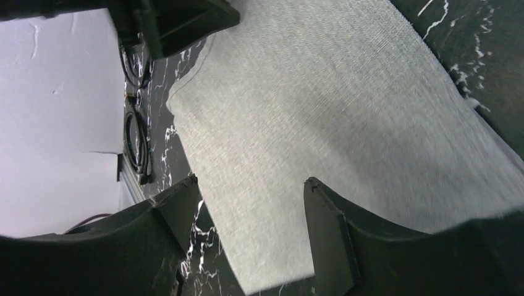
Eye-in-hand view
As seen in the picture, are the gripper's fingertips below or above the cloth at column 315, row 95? Below.
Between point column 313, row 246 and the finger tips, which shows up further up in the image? The finger tips.
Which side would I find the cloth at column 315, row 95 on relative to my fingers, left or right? Right.
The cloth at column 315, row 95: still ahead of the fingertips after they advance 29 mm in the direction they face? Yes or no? Yes.
